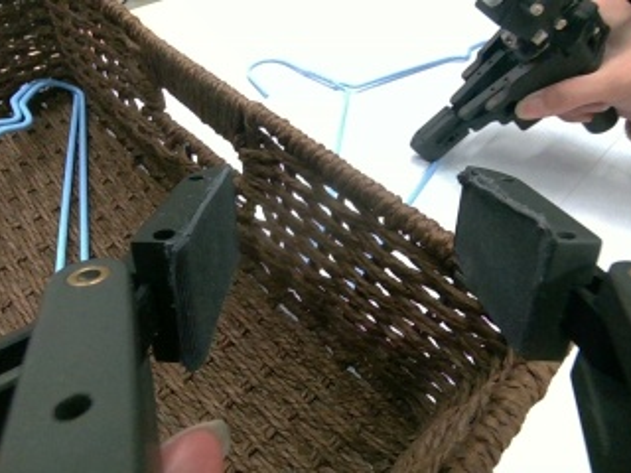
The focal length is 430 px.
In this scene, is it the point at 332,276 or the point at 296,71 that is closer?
the point at 332,276

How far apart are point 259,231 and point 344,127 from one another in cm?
17.2

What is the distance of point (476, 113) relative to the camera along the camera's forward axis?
305 millimetres

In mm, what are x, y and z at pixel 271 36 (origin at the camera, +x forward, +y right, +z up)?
(443, -46, 208)

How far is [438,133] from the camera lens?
32.1 centimetres

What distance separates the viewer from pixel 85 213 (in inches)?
10.75

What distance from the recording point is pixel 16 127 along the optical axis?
0.275 metres

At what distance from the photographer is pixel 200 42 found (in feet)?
1.389

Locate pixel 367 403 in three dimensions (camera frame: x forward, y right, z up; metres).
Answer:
(0.219, 0.027, -0.086)

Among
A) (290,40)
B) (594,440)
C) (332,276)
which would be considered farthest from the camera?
(290,40)

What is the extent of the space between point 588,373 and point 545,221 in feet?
0.093

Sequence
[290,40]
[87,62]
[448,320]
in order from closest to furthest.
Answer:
[448,320] < [87,62] < [290,40]

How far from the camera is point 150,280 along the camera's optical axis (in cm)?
7.9

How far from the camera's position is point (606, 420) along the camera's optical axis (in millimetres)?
69

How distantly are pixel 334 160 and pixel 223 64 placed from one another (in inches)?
11.34

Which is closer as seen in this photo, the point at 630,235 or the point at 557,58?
the point at 557,58

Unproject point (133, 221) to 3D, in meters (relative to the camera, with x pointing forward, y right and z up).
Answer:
(0.276, -0.118, 0.010)

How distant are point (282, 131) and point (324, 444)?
0.148 m

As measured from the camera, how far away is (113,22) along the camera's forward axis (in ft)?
0.772

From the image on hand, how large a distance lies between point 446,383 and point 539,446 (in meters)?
0.087

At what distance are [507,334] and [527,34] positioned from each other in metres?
0.246

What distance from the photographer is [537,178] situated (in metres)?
0.345

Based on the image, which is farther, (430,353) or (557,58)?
(557,58)
